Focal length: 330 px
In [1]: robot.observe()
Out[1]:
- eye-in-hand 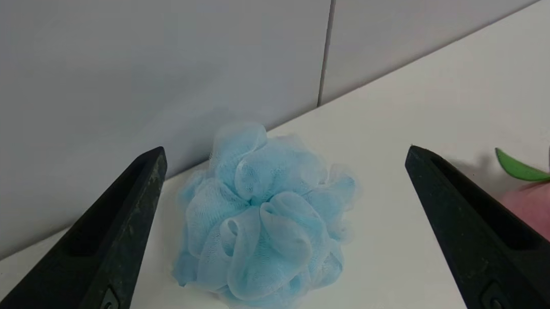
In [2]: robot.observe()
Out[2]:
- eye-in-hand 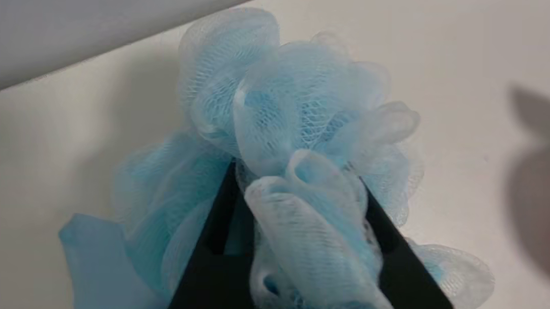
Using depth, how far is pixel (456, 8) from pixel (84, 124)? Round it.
24 centimetres
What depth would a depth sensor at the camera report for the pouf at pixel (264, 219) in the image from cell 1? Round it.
22 centimetres
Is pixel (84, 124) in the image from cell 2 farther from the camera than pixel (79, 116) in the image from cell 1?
no
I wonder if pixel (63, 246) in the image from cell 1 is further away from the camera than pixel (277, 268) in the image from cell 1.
no
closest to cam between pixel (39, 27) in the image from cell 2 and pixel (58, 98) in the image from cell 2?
pixel (39, 27) in the image from cell 2
